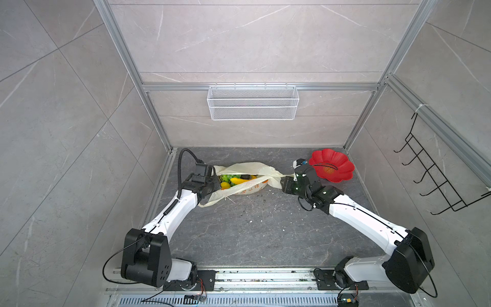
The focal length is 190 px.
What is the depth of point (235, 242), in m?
0.850
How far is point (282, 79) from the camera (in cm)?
92.2
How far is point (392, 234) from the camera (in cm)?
44.2
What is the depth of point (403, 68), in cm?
83.3
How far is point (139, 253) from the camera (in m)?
0.457
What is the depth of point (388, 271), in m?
0.455
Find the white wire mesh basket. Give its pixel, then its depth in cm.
(223, 105), 95.5 cm
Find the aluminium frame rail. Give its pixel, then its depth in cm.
(119, 38), 76.6 cm
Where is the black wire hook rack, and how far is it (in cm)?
(427, 165), 72.2 cm
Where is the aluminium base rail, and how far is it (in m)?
(296, 287), 0.742 m
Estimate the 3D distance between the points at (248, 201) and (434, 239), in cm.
75.4
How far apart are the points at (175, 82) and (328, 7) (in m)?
0.736
